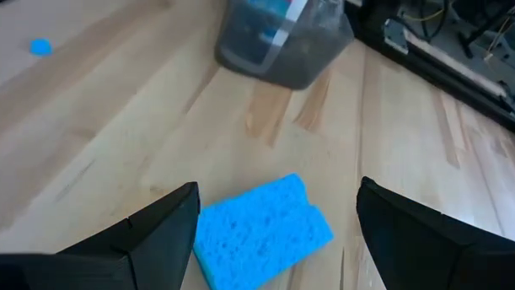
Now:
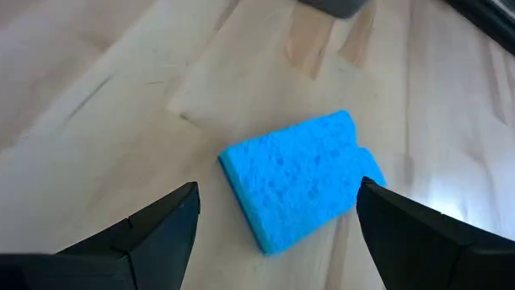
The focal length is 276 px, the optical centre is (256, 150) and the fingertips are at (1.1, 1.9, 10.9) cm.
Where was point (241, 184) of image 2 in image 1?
[197, 246]
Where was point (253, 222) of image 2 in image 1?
[210, 281]
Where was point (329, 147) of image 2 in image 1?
[279, 208]
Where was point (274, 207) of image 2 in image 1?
[226, 266]
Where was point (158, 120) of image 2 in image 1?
[132, 193]
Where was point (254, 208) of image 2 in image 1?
[208, 267]
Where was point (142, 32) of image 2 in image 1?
[122, 121]
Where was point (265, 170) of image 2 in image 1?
[219, 233]
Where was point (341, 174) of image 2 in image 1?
[290, 231]
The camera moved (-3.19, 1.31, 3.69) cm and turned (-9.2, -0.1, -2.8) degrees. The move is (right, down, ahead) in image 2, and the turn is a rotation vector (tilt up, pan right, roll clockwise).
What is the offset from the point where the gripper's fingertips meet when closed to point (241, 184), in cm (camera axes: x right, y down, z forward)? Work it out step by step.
Same point in image 1: (197, 246)
Lens distortion: small
Without the rotation = (197, 246) rotated by (9.2, 0.1, 2.8) degrees = (196, 196)
Parallax in x = 196 − 241 = -45 px
Pixels from centre = 196 − 256 = -60 px
Depth = (focal length × move right − pixels from centre × move ahead) / parallax = (276 × (-3.19) − (-60) × 3.69) / (-45) = (-880.44 − (-221.4)) / (-45) = -659.04 / (-45) = 14.6 cm
Right of the camera = (x − centre x) × depth / focal length = (241 − 256) × 14.6 / 276 = -0.8 cm
Down from the camera = (y − centre y) × depth / focal length = (184 − 150) × 14.6 / 276 = 1.8 cm
Offset = (right, down, depth) − fingertips = (-0.8, 1.8, 14.6) − (1.1, 1.9, 10.9) = (-1.9, -0.1, 3.7) cm
Between the fingers? no
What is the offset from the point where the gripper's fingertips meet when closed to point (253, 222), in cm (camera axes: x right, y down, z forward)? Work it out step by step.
Same point in image 1: (210, 281)
Lens distortion: small
Without the rotation = (210, 281) rotated by (9.2, 0.1, 2.8) degrees = (208, 228)
Parallax in x = 208 − 253 = -45 px
Pixels from centre = 208 − 256 = -48 px
Depth = (focal length × move right − pixels from centre × move ahead) / parallax = (276 × (-3.19) − (-48) × 3.69) / (-45) = (-880.44 − (-177.12)) / (-45) = -703.32 / (-45) = 15.6 cm
Right of the camera = (x − centre x) × depth / focal length = (253 − 256) × 15.6 / 276 = -0.2 cm
Down from the camera = (y − centre y) × depth / focal length = (222 − 150) × 15.6 / 276 = 4.1 cm
Offset = (right, down, depth) − fingertips = (-0.2, 4.1, 15.6) − (1.1, 1.9, 10.9) = (-1.3, 2.2, 4.7) cm
Between the fingers? no
